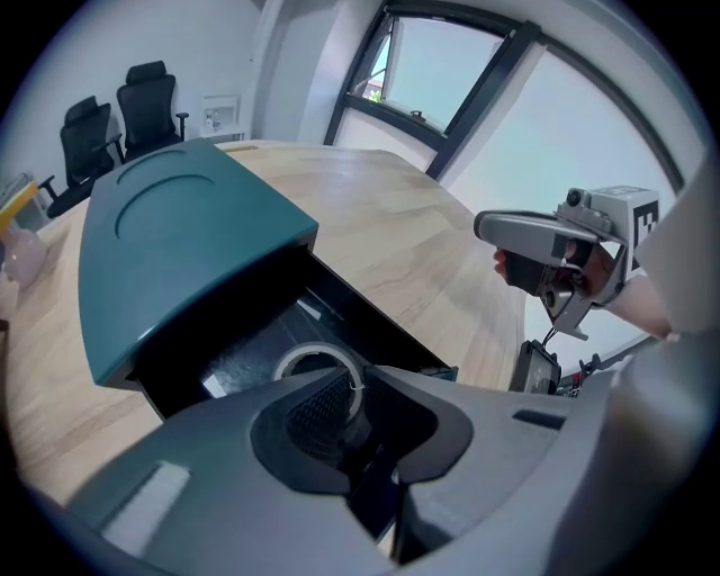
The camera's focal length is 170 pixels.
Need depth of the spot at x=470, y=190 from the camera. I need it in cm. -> Estimated at 82.1 centimetres.
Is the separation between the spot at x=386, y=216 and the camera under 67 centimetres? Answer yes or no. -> Yes.
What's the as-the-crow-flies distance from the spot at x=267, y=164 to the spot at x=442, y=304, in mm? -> That's roughly 388 millimetres.
